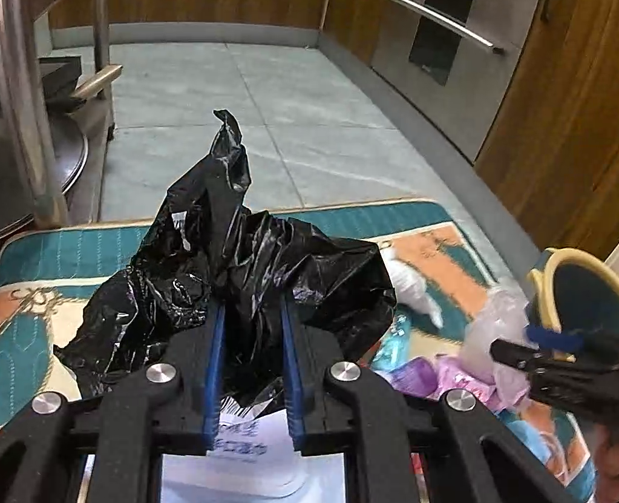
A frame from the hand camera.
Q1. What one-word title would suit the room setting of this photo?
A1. Kitchen

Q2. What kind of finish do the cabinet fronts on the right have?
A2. Wood grain

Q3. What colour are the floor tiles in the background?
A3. Light grey

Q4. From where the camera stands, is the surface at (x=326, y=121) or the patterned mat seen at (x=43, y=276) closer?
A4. the patterned mat seen at (x=43, y=276)

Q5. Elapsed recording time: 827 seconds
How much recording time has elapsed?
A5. 827 seconds

